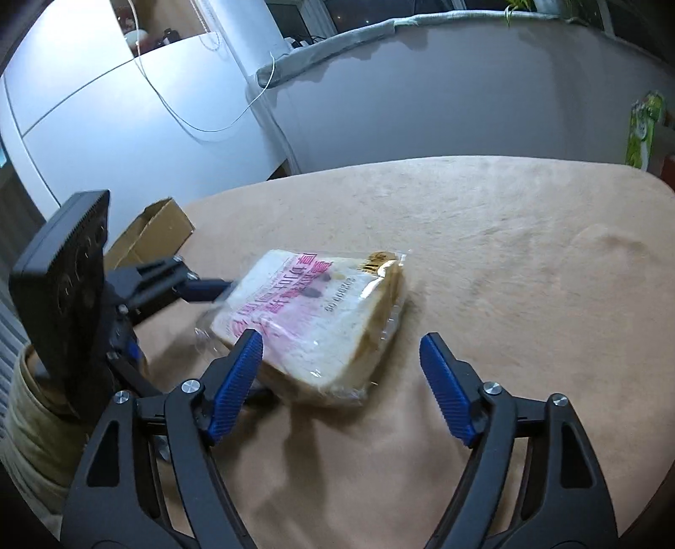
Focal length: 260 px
Query: Is the spot at pixel (423, 448) nearer the camera than the open cardboard box at (152, 237), or is it the reverse?
A) the spot at pixel (423, 448)
B) the open cardboard box at (152, 237)
Result: A
Query: Is the tablecloth at (527, 262) nearer the camera than the spot at pixel (464, 428), or is it the reverse?
A) the spot at pixel (464, 428)
B) the tablecloth at (527, 262)
Result: A
Query: Is the spot at pixel (166, 92) nearer the camera than the spot at pixel (343, 124), or is it the reverse?
A) the spot at pixel (343, 124)
B) the spot at pixel (166, 92)
Result: B
Query: Is the spot at pixel (148, 142) nearer the camera than the spot at pixel (233, 457), or is it the reverse?
A) the spot at pixel (233, 457)
B) the spot at pixel (148, 142)
Result: A
